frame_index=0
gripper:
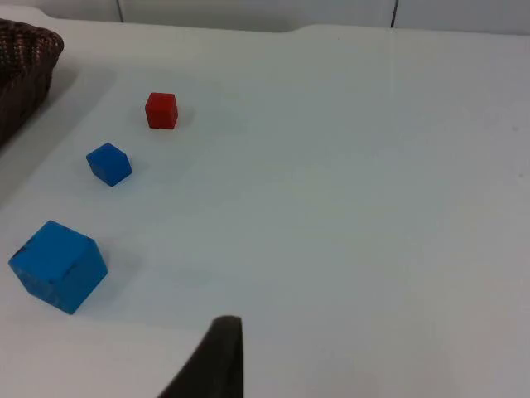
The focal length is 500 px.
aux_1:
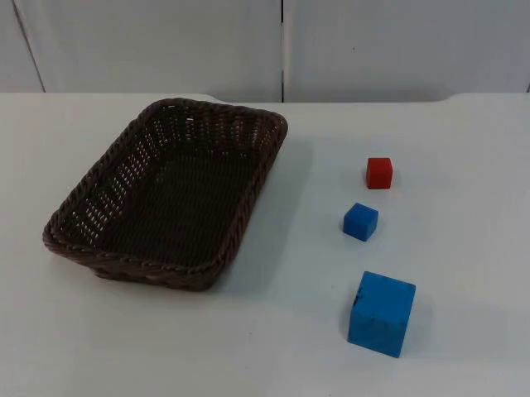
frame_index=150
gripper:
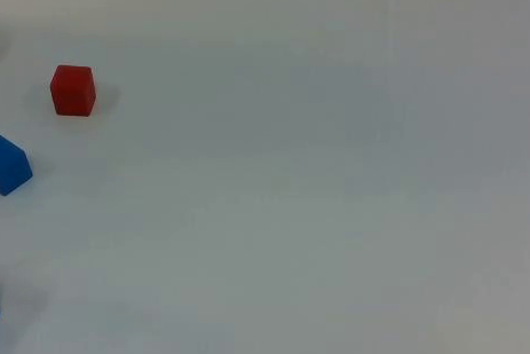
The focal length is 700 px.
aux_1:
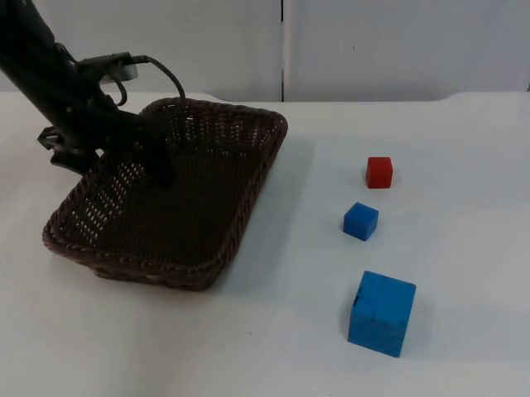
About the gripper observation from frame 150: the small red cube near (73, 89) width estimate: 3.7 cm.
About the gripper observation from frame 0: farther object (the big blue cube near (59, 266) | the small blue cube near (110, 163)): The small blue cube.
